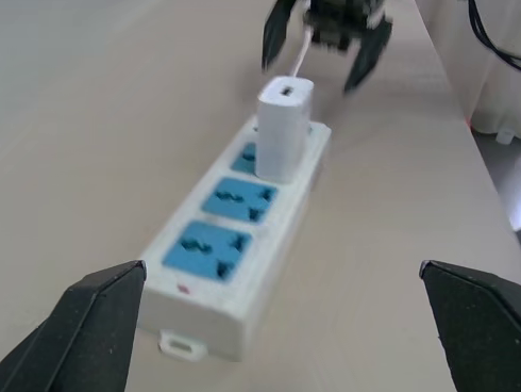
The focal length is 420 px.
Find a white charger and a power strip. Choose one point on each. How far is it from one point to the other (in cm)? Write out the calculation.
White charger: at (284, 128), depth ≈ 21.1 cm
Power strip: at (234, 233), depth ≈ 19.8 cm
Difference across the image ≈ 5.9 cm
Depth difference = 21.1 - 19.8 = 1.3 cm
Distance = √(difference across the image² + depth difference²) = √(5.9² + 1.3²) = 6.0 cm
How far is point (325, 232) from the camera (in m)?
0.249
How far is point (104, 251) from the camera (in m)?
0.234
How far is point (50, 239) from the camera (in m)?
0.239
